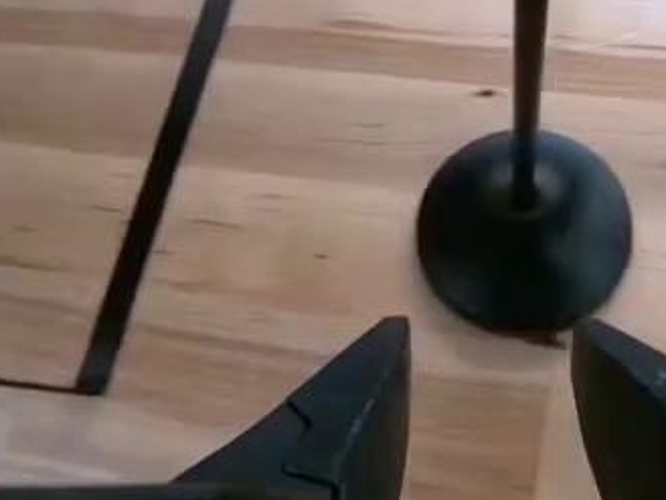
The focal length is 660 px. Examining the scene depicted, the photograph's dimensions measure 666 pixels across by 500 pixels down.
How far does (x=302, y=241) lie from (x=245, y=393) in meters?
0.054

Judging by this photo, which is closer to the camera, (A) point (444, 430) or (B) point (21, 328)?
(A) point (444, 430)

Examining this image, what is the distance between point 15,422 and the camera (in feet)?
0.787

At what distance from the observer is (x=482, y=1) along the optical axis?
0.791 ft

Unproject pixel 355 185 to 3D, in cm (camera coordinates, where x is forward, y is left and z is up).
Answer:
(23.3, -0.9, 2.3)

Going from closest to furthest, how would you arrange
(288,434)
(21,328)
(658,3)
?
(288,434) → (658,3) → (21,328)

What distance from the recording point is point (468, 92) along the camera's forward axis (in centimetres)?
23.2

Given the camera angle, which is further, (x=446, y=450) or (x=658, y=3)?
(x=658, y=3)

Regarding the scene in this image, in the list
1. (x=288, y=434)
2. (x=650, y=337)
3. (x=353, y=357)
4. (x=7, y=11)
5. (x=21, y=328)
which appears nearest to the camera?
(x=288, y=434)

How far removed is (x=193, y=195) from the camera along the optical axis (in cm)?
24.9

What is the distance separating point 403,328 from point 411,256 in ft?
0.394

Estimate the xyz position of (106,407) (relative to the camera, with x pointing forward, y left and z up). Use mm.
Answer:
(233, 73, -52)

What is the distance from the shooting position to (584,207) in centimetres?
20.1

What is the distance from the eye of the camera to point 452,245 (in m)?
0.210

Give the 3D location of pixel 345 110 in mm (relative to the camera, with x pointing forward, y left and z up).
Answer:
(243, -5, 52)

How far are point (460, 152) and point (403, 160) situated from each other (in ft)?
0.072

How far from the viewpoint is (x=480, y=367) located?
203 millimetres

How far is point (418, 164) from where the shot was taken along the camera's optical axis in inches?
9.03

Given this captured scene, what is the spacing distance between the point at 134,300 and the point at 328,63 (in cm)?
11.1

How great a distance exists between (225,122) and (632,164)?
149 millimetres

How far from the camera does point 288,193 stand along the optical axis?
0.785 feet

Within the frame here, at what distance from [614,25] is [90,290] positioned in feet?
0.693

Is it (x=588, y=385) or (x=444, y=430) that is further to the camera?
(x=444, y=430)
